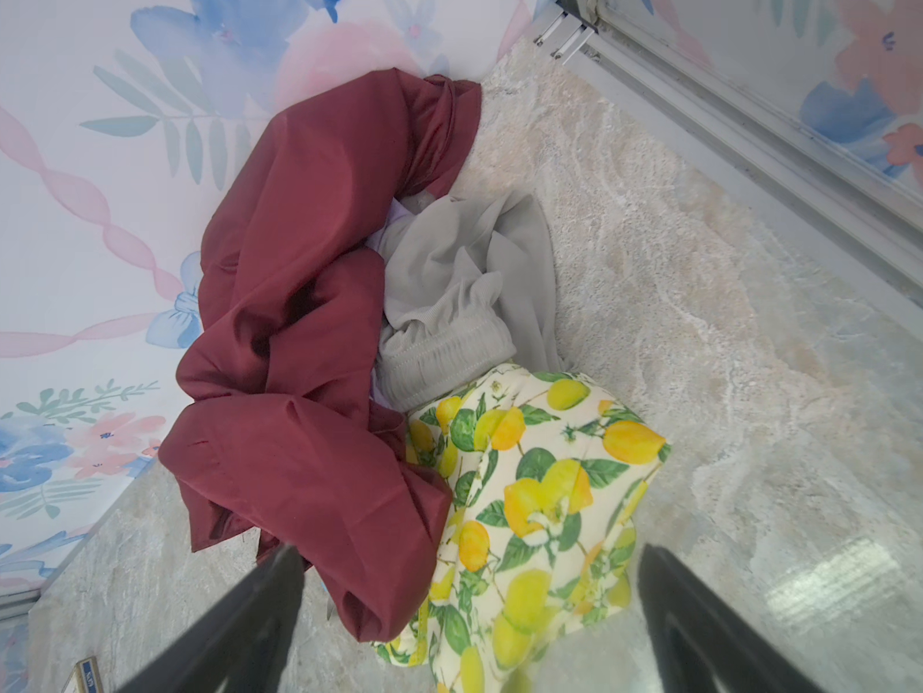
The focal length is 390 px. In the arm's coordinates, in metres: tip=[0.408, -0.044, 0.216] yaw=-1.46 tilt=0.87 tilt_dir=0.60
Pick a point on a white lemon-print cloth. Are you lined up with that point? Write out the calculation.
White lemon-print cloth: at (546, 479)
Going straight down, the gripper lands at: (555, 525)
Gap right in the picture ≈ -0.003 m
Gap up in the picture ≈ 0.016 m
Picture right, in the arm's axes = (cos(yaw), sin(yaw)) = (cos(-1.46), sin(-1.46)) = (0.111, -0.994)
Picture up, in the arm's axes = (-sin(yaw), cos(yaw)) = (0.994, 0.111)
Move = gap right × picture right + gap up × picture up = -0.003 × (0.111, -0.994) + 0.016 × (0.994, 0.111) = (0.016, 0.005) m
New position = tip + move = (0.408, -0.044) + (0.016, 0.005) = (0.424, -0.039) m
Length of the move = √(0.016² + 0.005²) = 0.017 m
Lined up (within 0.02 m)? 0.017 < 0.02, so yes
